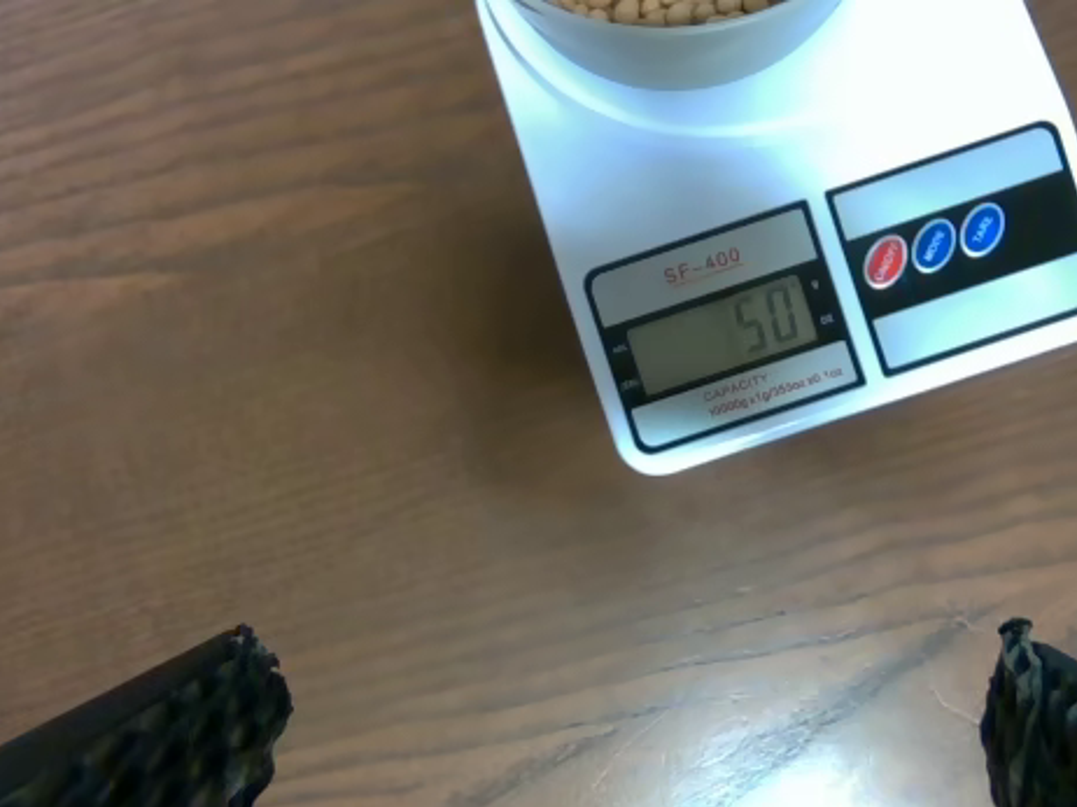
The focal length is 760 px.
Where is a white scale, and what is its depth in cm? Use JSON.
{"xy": [826, 225], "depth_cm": 21.5}
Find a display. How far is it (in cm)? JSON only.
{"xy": [742, 327], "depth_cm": 21.6}
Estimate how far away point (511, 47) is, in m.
0.222
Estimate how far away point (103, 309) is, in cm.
25.0
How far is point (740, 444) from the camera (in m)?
0.216
